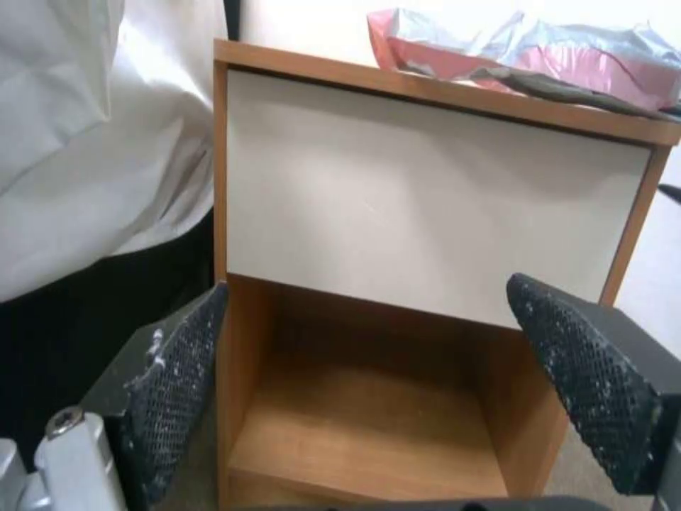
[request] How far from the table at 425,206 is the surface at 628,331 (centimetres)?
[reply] approximately 23.9 cm
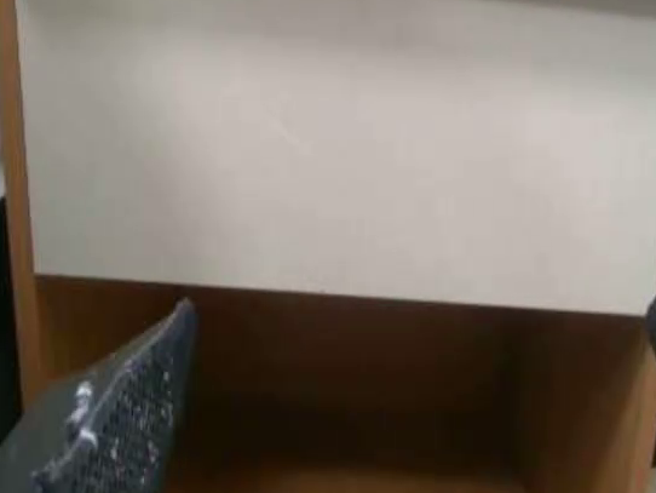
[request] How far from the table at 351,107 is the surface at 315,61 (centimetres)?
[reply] approximately 2.7 cm
